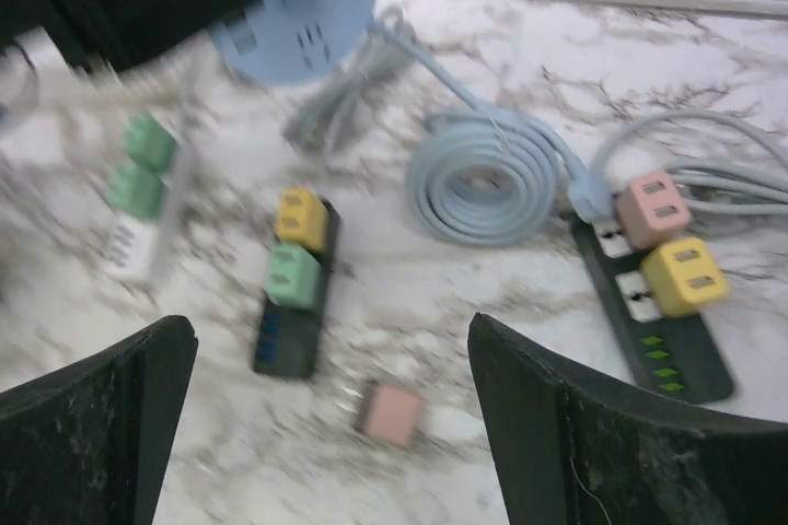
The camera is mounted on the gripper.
If this photo were rotated 90 degrees counterclockwise, would the loose pink plug end up above or below the white strip at pixel (x=132, y=246)? Answer: Above
Judging sizes from this photo as if everything were the same distance away, would you underestimate or overestimate the size of the blue socket relative to the white strip at pixel (x=132, y=246)? Answer: Overestimate
Putting the loose pink plug into the spot the white strip at pixel (x=132, y=246) currently occupies means moving it which way in the image, right or left? Answer: Left
If detections are sorted by top-left-origin y in ascending order, which comes first, the loose pink plug or the black power strip at pixel (x=294, y=317)? Answer: The black power strip
Viewing this photo on a small screen that starts at the top and scrolls down, which of the white strip at pixel (x=132, y=246) or the blue socket comes into view last? Answer: The white strip
